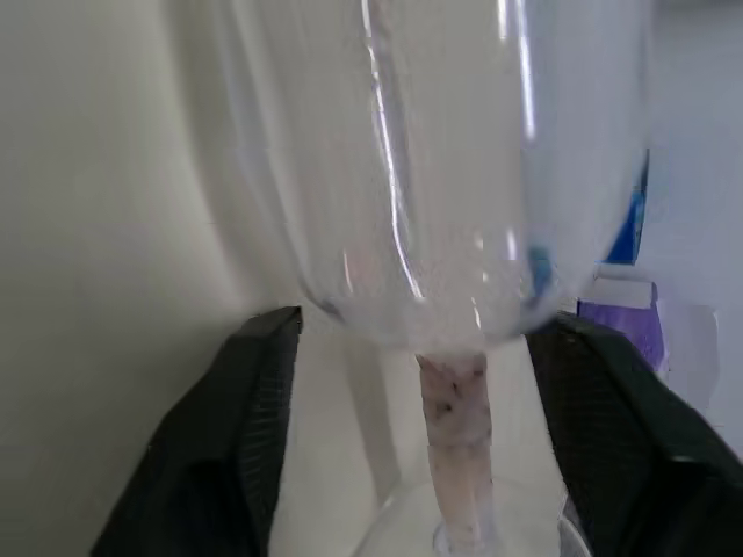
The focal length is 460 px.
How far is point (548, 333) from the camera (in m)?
0.085
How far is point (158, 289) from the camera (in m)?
0.079
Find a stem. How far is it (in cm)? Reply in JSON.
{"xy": [453, 377], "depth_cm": 10.0}
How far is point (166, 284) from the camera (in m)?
0.080
